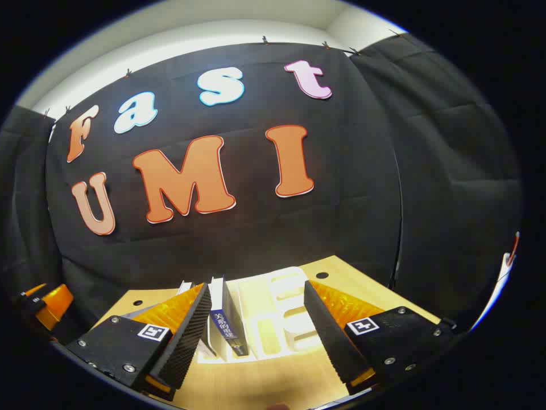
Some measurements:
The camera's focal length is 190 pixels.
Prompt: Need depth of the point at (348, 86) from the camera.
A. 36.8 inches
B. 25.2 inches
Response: B. 25.2 inches

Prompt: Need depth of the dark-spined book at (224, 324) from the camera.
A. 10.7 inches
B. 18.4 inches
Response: A. 10.7 inches

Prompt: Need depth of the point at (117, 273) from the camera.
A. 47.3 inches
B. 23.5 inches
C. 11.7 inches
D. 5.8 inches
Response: B. 23.5 inches

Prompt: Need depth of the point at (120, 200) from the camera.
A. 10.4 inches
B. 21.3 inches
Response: B. 21.3 inches

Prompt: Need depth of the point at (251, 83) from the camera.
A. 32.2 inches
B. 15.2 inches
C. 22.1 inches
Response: C. 22.1 inches

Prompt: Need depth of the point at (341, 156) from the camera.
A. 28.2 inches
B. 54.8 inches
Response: A. 28.2 inches

